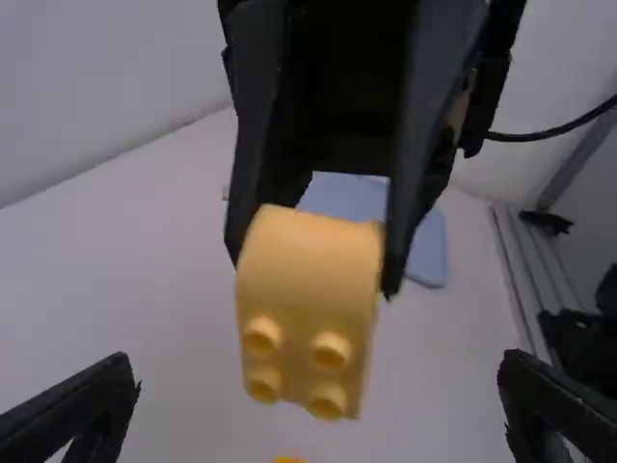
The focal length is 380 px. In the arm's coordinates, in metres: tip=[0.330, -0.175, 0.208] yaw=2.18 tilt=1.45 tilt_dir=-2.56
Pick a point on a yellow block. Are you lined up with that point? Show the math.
Yellow block: pixel (307, 290)
Spot straight below the gripper: (318, 371)
Offset right in the image ~ -0.010 m
Offset up in the image ~ -0.002 m
Image right, in the arm's axes = (cos(yaw), sin(yaw)) = (cos(2.18), sin(2.18)) = (-0.572, 0.820)
Image up, in the arm's axes = (-sin(yaw), cos(yaw)) = (-0.820, -0.572)
Move = offset right * image right + offset up * image up = -0.010 * (-0.572, 0.820) + (-0.002) * (-0.820, -0.572) = (0.007, -0.007) m
New position = tip + move = (0.330, -0.175) + (0.007, -0.007) = (0.337, -0.182) m
Length of the move = sqrt(0.007**2 + (-0.007)**2) = 0.010 m
Lined up (within 0.02 m)? 0.010 < 0.02, so yes
